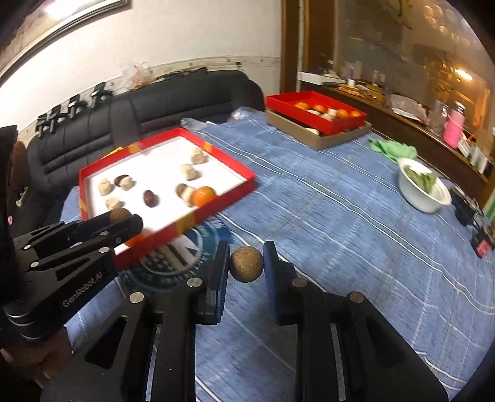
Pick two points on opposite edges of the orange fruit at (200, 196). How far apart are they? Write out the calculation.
Physical size: about 3.3 cm
Edges: (192, 201), (213, 189)
Size in the image = sqrt((213 - 192)^2 + (201 - 189)^2) = 24 px
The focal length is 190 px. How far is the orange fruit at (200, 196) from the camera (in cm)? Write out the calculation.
Distance from the camera = focal length * physical size / size in the image = 190 * 3.3 / 24 = 26.1 cm
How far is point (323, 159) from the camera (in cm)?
37.3
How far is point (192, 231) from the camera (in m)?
0.239
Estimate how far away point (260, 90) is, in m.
1.242
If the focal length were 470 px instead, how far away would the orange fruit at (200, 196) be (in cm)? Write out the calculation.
Distance from the camera = focal length * physical size / size in the image = 470 * 3.3 / 24 = 64.6 cm
